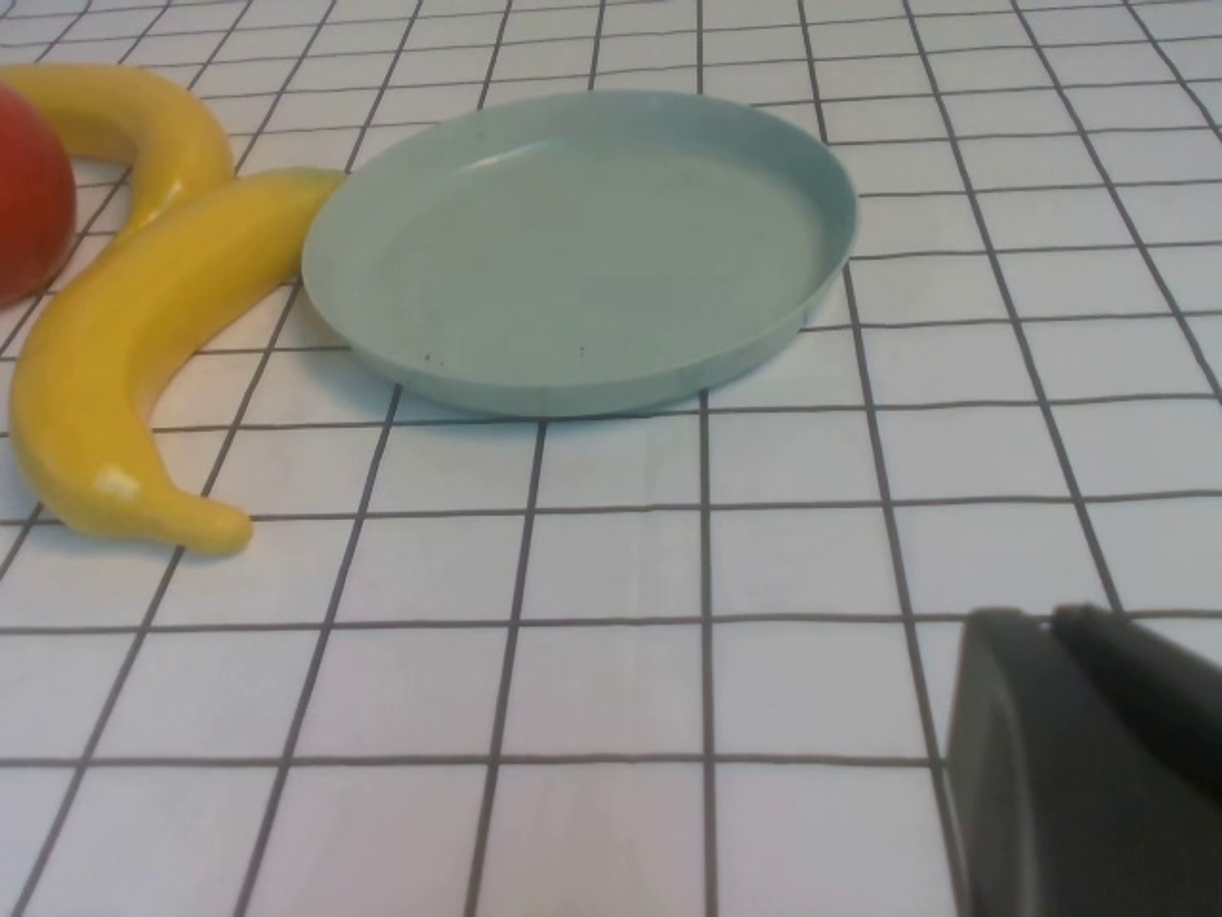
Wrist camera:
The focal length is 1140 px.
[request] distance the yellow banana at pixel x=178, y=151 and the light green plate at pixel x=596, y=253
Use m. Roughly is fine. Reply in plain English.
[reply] As the crow flies, the yellow banana at pixel x=178, y=151 to the light green plate at pixel x=596, y=253 is 0.16 m.
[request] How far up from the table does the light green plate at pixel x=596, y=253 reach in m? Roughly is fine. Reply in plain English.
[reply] As it sits, the light green plate at pixel x=596, y=253 is 0.02 m tall.
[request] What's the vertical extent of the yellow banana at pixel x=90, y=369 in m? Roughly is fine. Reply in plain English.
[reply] The yellow banana at pixel x=90, y=369 stands 0.04 m high.
